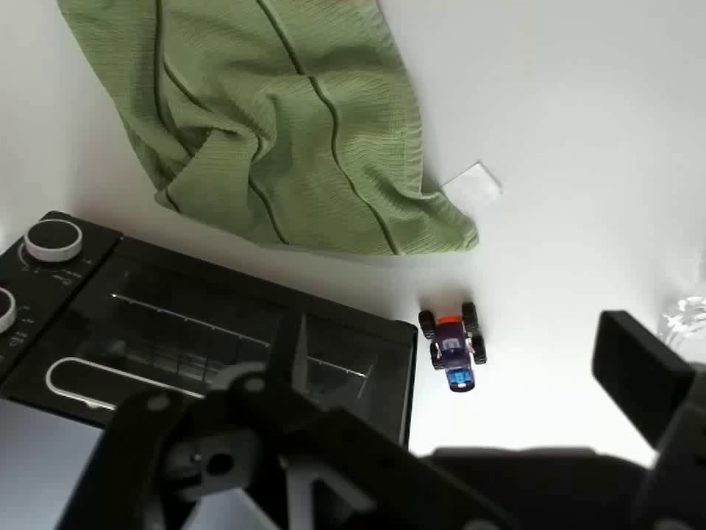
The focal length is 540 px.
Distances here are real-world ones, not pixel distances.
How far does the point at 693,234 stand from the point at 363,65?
0.308 m

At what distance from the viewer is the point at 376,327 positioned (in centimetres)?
49.6

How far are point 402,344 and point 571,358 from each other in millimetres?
182

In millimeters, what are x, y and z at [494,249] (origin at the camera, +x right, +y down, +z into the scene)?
(127, -13, 485)

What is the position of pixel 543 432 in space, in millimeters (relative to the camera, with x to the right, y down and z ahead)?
(210, 186, 597)

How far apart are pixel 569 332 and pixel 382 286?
18.6cm

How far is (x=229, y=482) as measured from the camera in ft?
0.377

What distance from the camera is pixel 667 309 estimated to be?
1.623 ft

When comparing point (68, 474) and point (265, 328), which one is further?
point (265, 328)

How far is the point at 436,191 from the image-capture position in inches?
18.08

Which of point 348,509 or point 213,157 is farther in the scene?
point 213,157

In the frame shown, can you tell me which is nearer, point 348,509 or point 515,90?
point 348,509

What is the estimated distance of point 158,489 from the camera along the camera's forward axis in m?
0.088

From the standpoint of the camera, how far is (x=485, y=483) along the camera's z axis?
88 millimetres

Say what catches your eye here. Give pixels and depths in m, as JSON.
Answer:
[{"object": "toy truck", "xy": [452, 347], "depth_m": 0.489}]

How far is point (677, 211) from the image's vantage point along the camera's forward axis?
17.57 inches

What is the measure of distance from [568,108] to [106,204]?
417 mm

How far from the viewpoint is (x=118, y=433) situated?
9.8 centimetres
